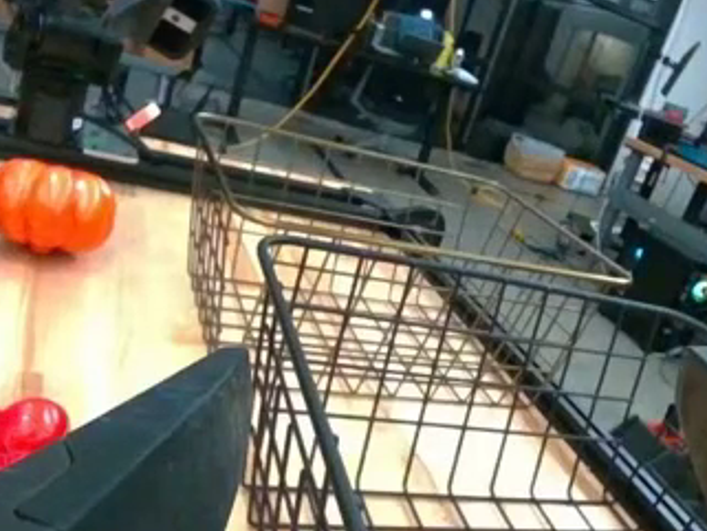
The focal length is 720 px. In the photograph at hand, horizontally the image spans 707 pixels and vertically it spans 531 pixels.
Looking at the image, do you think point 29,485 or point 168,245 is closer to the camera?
point 29,485

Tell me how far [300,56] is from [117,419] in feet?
14.871

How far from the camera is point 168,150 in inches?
33.37

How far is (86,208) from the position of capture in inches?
20.22

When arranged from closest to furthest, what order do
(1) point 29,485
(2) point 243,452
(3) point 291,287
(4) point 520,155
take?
(1) point 29,485 < (2) point 243,452 < (3) point 291,287 < (4) point 520,155

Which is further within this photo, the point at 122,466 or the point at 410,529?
the point at 410,529

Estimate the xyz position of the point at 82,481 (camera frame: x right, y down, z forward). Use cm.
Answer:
(-2.5, 2.0, 6.8)

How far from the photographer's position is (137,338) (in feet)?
1.520

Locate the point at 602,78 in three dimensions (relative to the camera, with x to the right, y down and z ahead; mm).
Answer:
(1859, -1396, 5204)

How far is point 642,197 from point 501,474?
3892mm

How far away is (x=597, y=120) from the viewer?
528.5cm

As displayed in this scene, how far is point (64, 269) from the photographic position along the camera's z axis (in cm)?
52.0

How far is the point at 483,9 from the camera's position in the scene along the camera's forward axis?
4.877 m

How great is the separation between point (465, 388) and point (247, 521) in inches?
9.21

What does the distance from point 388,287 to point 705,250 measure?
290.4 cm

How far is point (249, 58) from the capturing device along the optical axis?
13.828 ft

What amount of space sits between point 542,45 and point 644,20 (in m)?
0.817

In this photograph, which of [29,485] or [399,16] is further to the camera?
[399,16]

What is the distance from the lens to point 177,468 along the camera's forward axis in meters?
0.081

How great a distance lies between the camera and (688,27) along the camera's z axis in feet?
16.436

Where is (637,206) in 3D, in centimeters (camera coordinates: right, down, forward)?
(146.8, -30.7, 359.1)

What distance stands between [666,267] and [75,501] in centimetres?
346.3

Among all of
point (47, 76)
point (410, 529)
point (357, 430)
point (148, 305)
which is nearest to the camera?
point (410, 529)
